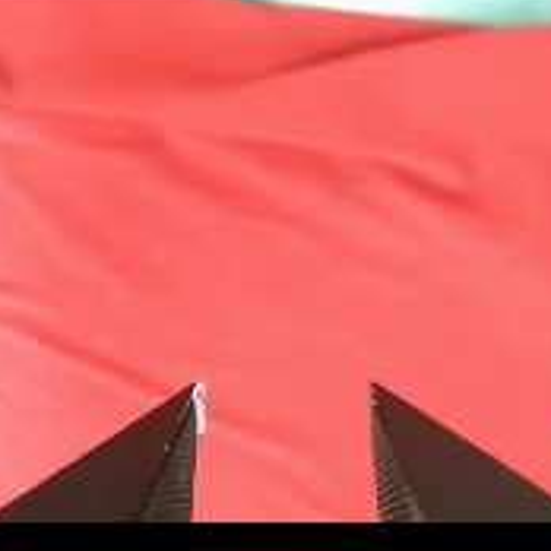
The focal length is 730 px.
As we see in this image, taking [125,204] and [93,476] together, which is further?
[125,204]

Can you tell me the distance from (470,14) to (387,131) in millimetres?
54

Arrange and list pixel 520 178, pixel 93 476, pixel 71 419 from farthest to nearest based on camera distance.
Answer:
pixel 71 419 → pixel 520 178 → pixel 93 476

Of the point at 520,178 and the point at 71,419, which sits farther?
the point at 71,419

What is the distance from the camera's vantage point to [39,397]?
447 millimetres

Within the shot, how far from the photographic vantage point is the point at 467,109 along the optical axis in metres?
0.299

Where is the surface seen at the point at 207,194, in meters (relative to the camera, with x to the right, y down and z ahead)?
(-0.034, -0.040, 0.360)

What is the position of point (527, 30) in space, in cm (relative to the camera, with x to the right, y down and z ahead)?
(9.5, -9.3, 28.4)

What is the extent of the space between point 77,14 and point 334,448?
0.255 m

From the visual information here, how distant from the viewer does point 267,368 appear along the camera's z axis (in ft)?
1.220

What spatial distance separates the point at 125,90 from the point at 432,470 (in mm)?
289

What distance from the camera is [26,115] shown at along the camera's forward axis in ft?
1.295

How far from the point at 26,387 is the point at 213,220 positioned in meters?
0.182

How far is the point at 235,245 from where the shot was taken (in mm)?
361

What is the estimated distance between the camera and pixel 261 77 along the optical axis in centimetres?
33.4

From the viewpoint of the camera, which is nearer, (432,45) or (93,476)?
(93,476)

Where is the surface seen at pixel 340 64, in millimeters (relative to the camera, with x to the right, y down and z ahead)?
(28, -90, 316)

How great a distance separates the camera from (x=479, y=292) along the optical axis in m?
0.316

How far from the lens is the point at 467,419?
333mm

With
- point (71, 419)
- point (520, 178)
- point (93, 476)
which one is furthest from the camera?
point (71, 419)

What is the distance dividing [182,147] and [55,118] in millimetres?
80

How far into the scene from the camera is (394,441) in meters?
0.149
